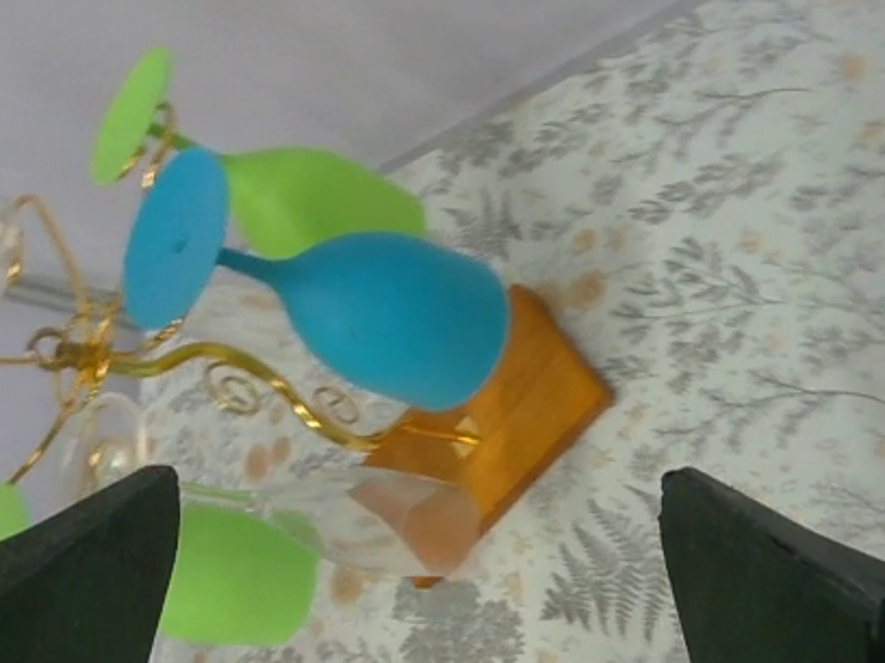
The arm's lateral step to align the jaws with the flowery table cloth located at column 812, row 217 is 234 mm right.
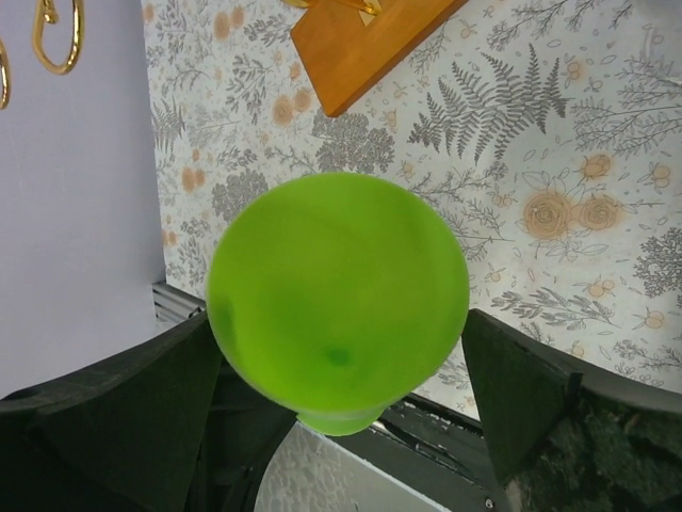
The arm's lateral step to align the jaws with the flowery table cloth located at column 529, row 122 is 166 mm right.
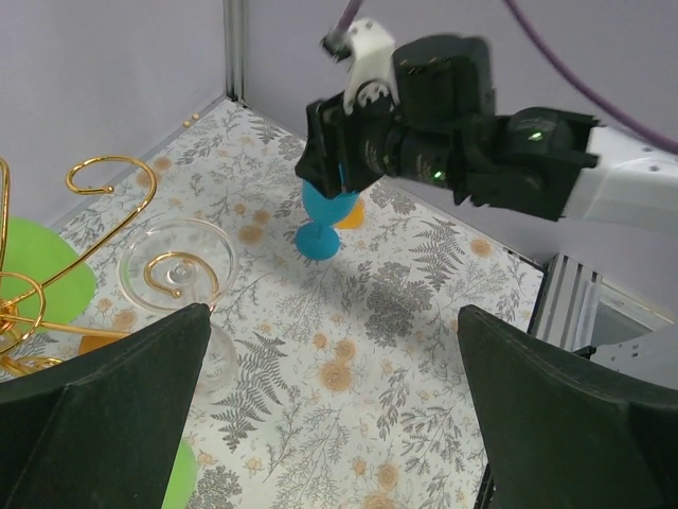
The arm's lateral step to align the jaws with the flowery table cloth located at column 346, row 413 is 11 mm right.
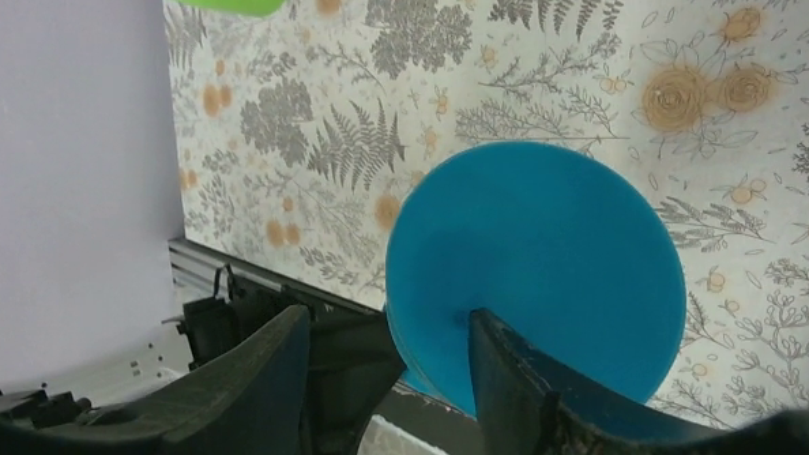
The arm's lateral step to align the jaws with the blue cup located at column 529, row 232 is 42 mm right.
